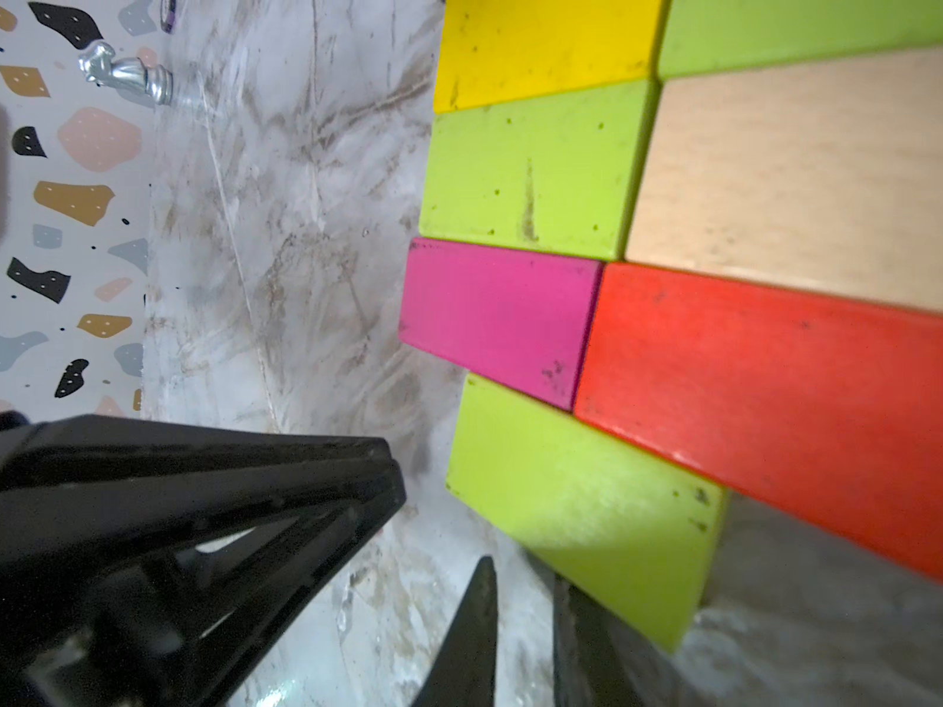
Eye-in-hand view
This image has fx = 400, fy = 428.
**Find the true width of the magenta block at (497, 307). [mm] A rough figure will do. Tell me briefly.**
In reality, the magenta block at (497, 307) is 27 millimeters wide.

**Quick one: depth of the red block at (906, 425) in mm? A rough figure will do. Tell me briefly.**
The red block at (906, 425) sits 49 millimeters from the camera.

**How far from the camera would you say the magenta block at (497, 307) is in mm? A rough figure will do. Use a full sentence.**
From the lens, the magenta block at (497, 307) is about 90 millimeters away.

